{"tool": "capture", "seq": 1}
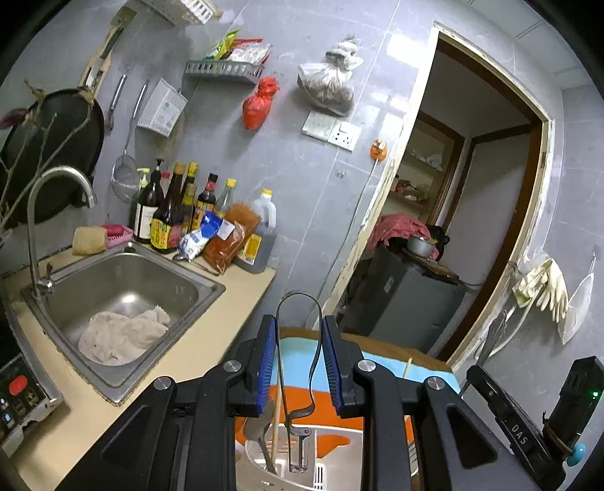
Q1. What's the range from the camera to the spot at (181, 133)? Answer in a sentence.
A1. The range from the camera to the spot at (181, 133) is 67.3 cm.

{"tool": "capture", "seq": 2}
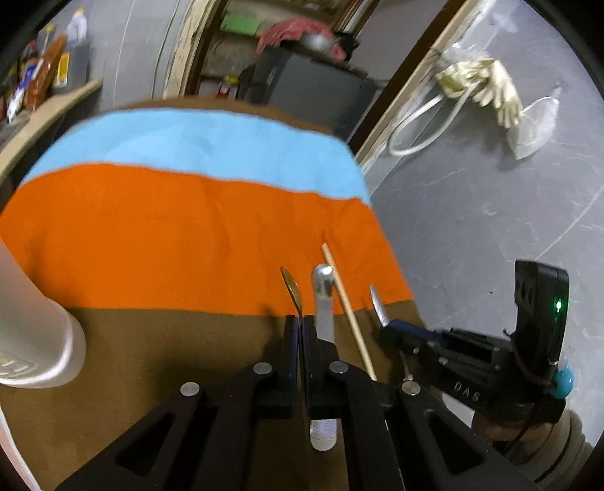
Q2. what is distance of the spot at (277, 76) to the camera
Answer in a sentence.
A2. In camera coordinates, the spot at (277, 76) has a depth of 74.7 cm.

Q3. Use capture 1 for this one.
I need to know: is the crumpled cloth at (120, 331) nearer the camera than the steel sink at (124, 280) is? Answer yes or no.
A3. yes

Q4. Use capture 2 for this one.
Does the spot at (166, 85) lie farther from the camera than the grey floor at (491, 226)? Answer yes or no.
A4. no

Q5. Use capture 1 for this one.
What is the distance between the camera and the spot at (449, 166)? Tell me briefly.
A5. The camera depth at the spot at (449, 166) is 162.6 cm.

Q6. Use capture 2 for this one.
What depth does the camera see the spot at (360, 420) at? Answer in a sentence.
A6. Measured from the camera, the spot at (360, 420) is 5.2 cm away.

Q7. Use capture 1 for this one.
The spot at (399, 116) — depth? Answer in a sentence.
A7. The image puts the spot at (399, 116) at a depth of 59.4 cm.

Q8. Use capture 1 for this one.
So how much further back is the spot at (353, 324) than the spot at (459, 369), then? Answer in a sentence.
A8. Measured from the camera, the spot at (353, 324) sits behind the spot at (459, 369) by 77.3 cm.

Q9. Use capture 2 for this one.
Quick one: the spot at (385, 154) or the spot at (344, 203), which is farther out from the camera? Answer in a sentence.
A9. In terms of distance to the camera, between the spot at (344, 203) and the spot at (385, 154) the larger belongs to the spot at (385, 154).

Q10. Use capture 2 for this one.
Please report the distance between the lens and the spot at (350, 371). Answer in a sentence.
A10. Relative to the camera, the spot at (350, 371) sits at a depth of 7.6 cm.

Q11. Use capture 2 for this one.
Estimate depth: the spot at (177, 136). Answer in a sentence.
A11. The z-distance from the camera to the spot at (177, 136) is 22.8 cm.

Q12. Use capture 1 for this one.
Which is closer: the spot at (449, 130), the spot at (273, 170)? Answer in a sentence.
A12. The spot at (449, 130) and the spot at (273, 170) differ in depth, and the closer of them is the spot at (273, 170).

